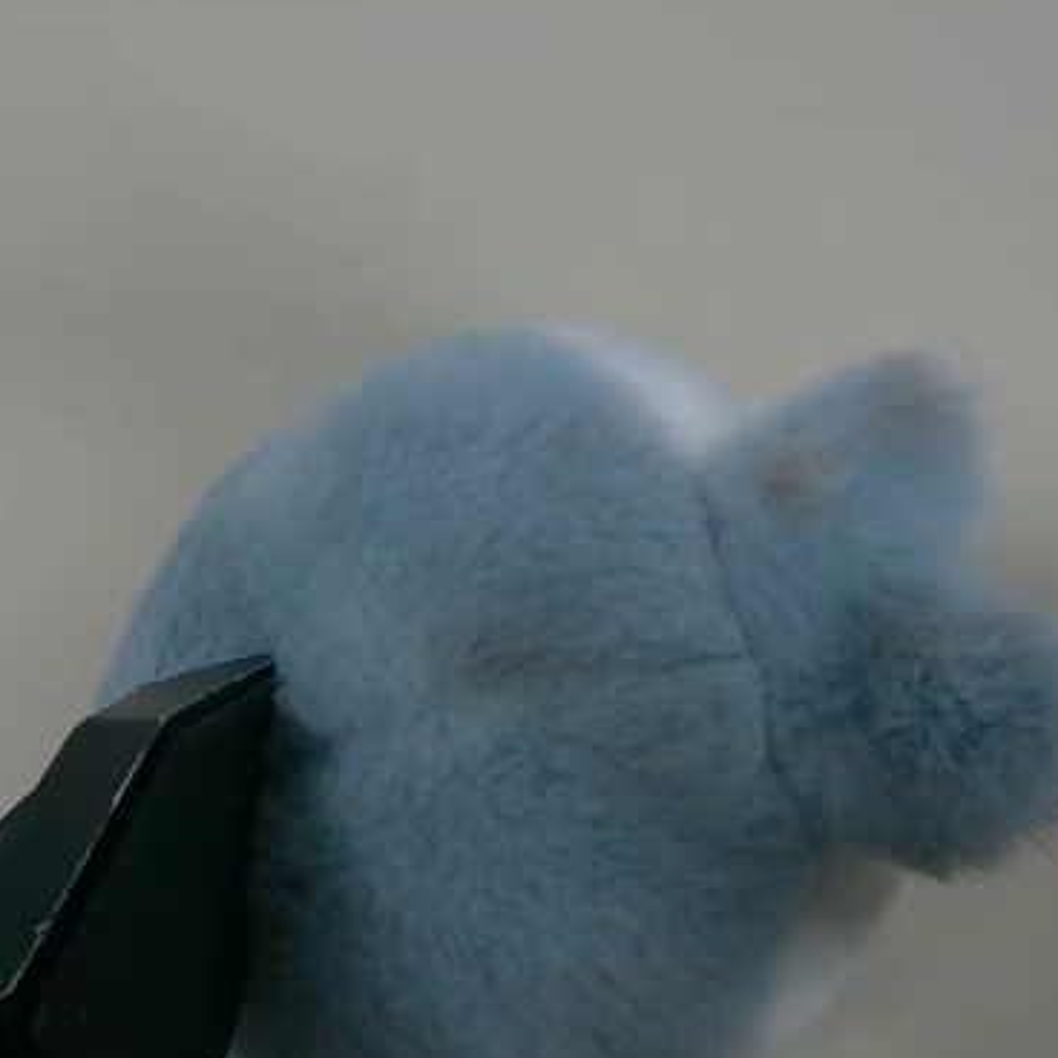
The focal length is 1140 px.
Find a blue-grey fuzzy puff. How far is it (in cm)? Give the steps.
Position in the image: (576, 743)
Edges: (251, 927), (976, 443)
Apparent size = √((976 - 251)² + (927 - 443)²) = 872 px
Actual size ≈ 6.6 cm
Depth = focal length · actual size / apparent size = 1140 · 6.6 / 872 = 8.6 cm
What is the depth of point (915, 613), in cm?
7.7
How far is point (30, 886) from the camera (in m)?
0.063
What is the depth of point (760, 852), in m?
0.083
